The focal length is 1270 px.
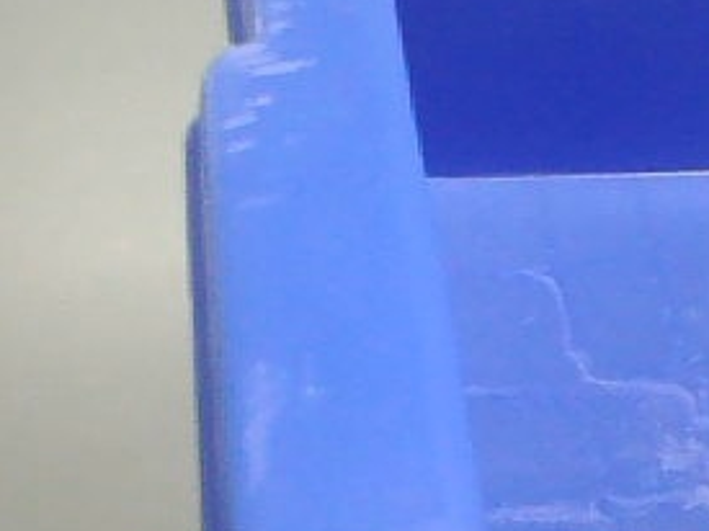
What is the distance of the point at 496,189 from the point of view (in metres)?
0.34

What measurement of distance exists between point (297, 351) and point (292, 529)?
17mm

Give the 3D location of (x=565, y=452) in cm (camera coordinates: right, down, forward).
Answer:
(5.0, 4.4, 30.2)

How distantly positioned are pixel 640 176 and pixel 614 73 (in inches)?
1.80

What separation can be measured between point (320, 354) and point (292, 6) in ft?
0.14

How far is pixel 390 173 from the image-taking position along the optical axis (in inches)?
4.80

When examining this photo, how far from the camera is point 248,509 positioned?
0.336ft

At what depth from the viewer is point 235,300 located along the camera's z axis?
0.12 meters

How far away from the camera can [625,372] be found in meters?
0.31

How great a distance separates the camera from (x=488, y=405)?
306mm

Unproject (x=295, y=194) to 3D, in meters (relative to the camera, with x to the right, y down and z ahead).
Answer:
(-0.006, -0.007, 0.120)

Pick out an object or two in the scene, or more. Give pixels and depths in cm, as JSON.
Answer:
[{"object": "blue bin", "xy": [705, 9], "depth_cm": 29.0}]

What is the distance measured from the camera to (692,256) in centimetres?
33.4

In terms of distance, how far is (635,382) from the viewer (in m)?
0.31
